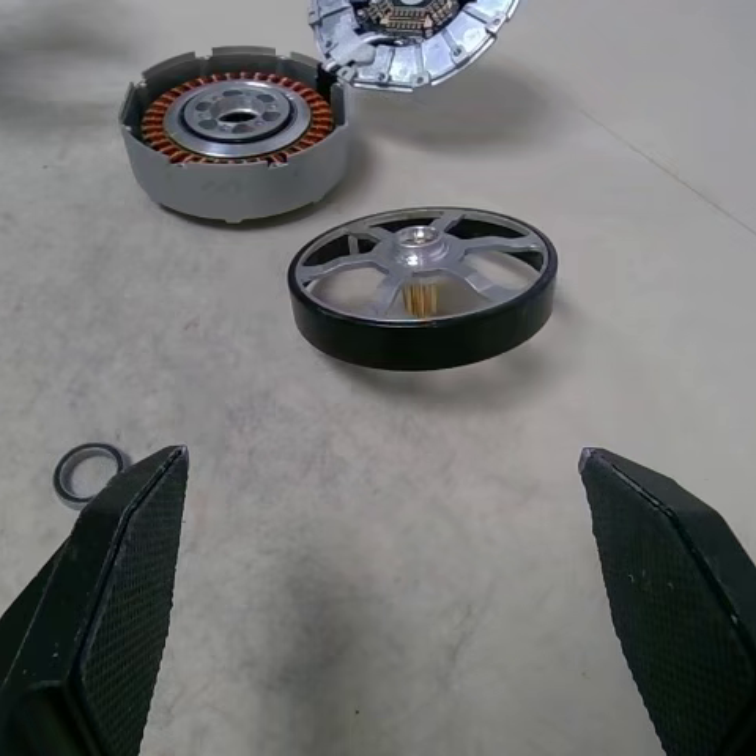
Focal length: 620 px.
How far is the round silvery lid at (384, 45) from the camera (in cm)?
24.9
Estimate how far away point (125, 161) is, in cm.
25.6
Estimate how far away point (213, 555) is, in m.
0.147
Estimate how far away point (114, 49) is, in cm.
31.1
